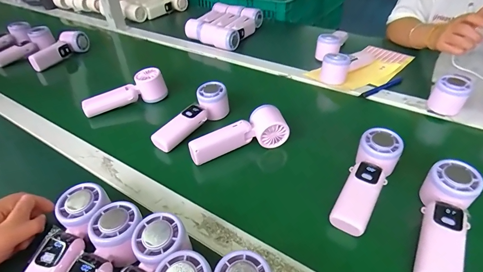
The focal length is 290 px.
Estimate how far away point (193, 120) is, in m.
0.514
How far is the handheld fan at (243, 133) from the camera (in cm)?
49.2
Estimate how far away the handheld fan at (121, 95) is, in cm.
61.7
